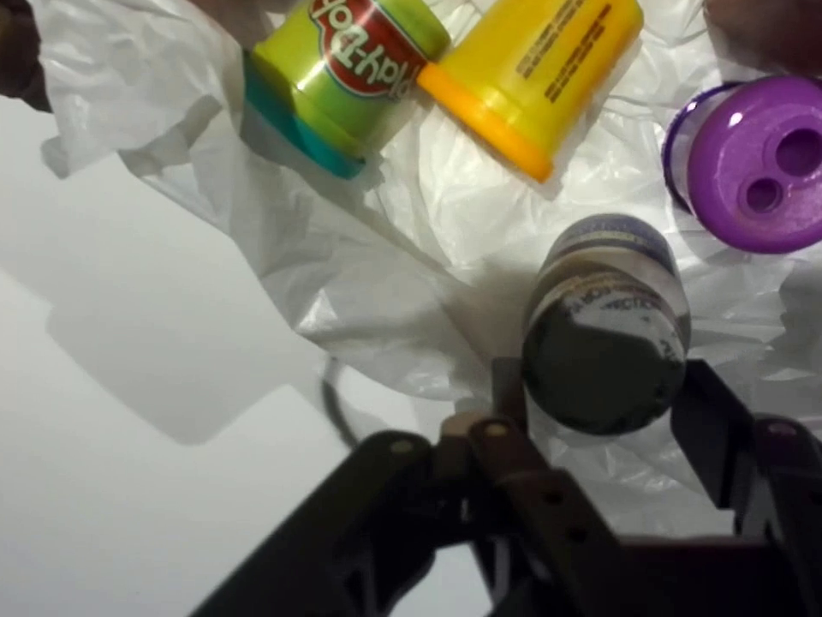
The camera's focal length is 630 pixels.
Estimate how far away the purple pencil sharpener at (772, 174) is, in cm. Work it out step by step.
True size ≈ 4.5 cm
Edge pixels: (752, 82), (790, 252)
Apparent size = √((790 - 752)² + (252 - 82)²) = 174 px
Depth = focal length × true size / apparent size = 630 × 4.5 / 174 = 16.3 cm
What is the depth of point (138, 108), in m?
0.161
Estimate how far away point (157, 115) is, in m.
0.160
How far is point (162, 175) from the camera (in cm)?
18.2
